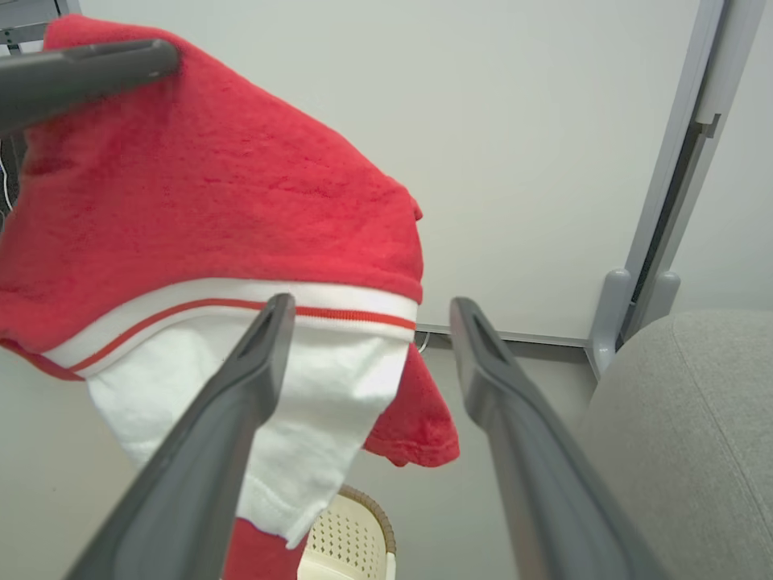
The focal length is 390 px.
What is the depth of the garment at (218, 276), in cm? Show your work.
Actual span ≈ 12.9 cm
Opposite edges: (97, 406), (346, 141)
Apparent span = √((346 - 97)² + (406 - 141)²) = 364 px
Distance from the camera = focal length · actual span / apparent span = 390 · 12.9 / 364 = 13.8 cm
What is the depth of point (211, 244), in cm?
13.0
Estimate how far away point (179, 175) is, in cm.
12.6
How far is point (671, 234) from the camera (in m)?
0.640
